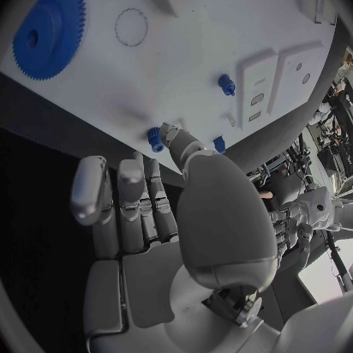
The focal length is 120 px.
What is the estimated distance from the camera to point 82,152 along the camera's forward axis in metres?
0.13

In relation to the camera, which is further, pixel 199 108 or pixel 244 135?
pixel 244 135

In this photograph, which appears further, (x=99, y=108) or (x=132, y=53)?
(x=99, y=108)

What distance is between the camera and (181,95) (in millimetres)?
111

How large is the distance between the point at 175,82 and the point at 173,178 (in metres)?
0.23

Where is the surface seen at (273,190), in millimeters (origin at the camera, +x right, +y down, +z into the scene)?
(1403, 172, 1304)

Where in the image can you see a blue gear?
[49,27]

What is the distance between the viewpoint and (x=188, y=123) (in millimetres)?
150

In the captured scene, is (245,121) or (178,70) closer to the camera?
(178,70)

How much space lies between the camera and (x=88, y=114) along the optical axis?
0.09m

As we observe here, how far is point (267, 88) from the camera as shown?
112 mm

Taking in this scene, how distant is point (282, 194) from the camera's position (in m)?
1.17

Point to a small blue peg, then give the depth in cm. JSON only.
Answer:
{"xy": [155, 139], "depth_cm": 13.6}

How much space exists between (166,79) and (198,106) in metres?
0.05

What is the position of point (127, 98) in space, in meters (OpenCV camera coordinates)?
(-0.047, -0.059, 0.095)

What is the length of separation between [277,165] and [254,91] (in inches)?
57.92

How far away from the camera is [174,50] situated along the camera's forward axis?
0.07 m

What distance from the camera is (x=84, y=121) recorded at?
96 millimetres

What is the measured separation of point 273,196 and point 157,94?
1940 mm
